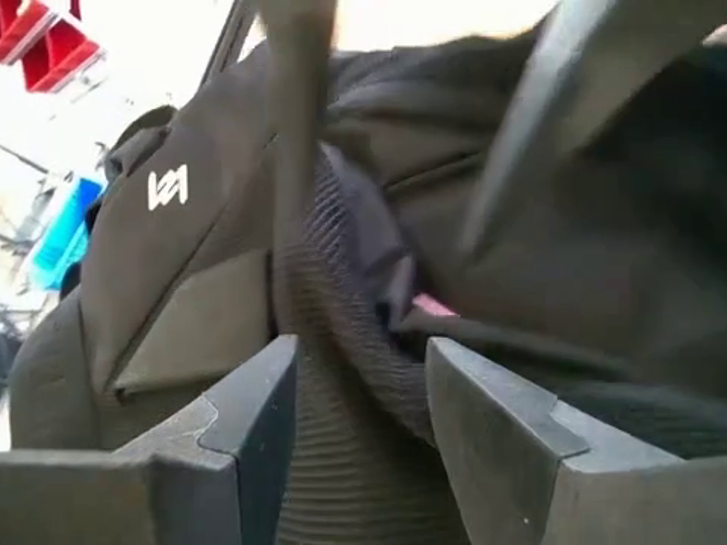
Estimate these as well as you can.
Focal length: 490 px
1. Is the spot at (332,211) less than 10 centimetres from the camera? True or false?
false
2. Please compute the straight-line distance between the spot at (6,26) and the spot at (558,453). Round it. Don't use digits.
three hundred sixty-eight centimetres
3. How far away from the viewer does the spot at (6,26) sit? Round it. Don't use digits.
two hundred sixty-nine centimetres
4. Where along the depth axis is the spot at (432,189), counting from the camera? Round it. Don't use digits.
twenty-one centimetres
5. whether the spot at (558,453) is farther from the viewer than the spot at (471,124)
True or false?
false
